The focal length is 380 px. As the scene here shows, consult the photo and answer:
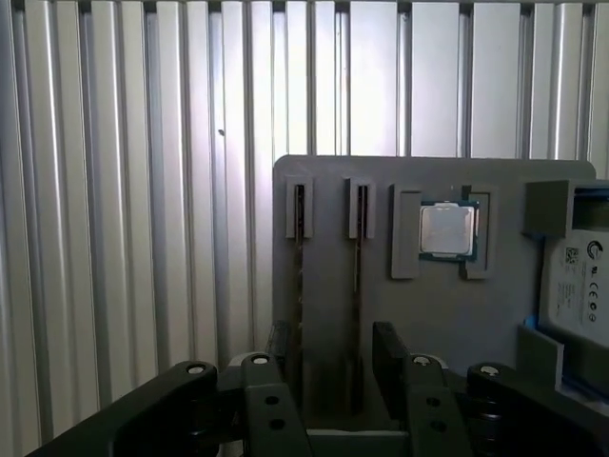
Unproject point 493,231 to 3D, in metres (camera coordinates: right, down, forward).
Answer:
(0.115, -0.001, 0.229)

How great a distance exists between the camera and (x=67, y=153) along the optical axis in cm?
23.7

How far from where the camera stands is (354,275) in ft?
0.773

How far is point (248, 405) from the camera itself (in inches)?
3.44

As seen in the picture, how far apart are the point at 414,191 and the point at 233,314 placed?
0.139 meters

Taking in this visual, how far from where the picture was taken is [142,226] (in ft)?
0.791

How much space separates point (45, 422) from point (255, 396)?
245 mm

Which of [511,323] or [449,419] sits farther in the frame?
[511,323]

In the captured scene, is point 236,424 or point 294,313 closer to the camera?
point 236,424

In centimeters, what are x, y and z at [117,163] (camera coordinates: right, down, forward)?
(-11.9, -4.4, 23.8)

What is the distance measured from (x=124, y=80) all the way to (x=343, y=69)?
5.45 inches

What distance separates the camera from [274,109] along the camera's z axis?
0.237 metres

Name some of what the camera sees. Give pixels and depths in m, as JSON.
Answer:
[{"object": "ribbed metal tabletop", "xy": [125, 190], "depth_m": 0.240}, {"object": "grey parts tray", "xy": [446, 323], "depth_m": 0.242}, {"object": "square silver processor chip", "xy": [446, 230], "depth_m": 0.229}, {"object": "labelled drive", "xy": [582, 286], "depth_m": 0.203}]

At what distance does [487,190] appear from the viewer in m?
0.225

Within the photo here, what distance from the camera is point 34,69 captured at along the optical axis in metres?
0.232

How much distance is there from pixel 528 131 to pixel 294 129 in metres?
0.152

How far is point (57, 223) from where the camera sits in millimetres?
240

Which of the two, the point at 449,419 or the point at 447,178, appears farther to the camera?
the point at 447,178
